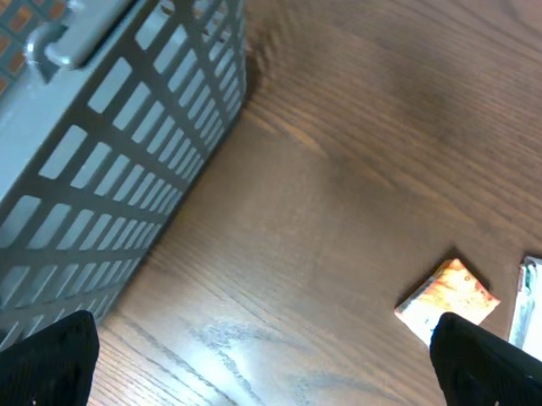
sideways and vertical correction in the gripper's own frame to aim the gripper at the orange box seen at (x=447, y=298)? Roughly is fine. right by 17cm, down by 15cm
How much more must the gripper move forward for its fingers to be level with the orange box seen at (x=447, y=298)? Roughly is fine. 18cm
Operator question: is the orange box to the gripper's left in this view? no
